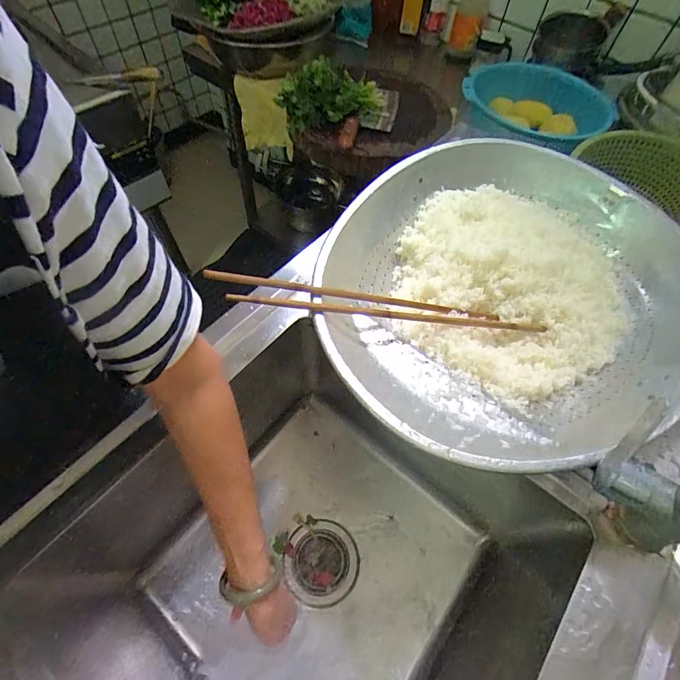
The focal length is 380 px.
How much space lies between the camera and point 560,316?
519 millimetres

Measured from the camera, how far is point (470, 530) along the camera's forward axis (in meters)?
0.58

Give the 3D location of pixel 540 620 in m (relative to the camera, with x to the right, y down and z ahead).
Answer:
(0.264, 0.370, 0.500)

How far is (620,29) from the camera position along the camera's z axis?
0.95 meters

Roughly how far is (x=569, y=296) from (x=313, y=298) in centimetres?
36.2

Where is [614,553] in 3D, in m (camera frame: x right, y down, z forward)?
(0.270, 0.210, 0.373)

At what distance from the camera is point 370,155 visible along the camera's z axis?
801 mm

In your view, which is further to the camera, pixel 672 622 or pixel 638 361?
pixel 638 361

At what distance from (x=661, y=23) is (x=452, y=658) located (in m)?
1.46

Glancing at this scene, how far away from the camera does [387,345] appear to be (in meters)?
0.47

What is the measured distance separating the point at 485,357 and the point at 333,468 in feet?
1.06

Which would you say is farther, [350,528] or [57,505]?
[350,528]

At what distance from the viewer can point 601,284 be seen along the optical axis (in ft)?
1.82

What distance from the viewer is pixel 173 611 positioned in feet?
1.75

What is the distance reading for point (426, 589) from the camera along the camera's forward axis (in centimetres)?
56.3

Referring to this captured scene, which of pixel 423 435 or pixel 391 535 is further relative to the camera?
pixel 391 535

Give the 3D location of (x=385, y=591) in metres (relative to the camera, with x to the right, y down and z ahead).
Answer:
(0.067, 0.375, 0.565)

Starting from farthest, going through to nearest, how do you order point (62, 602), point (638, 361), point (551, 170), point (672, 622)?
point (551, 170) → point (638, 361) → point (62, 602) → point (672, 622)

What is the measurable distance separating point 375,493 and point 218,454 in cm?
35.9

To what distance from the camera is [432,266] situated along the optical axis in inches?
21.21

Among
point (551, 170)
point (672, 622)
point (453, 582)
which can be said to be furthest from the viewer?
point (551, 170)

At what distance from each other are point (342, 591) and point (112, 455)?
1.266 feet

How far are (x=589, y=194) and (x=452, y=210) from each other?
23.2 cm
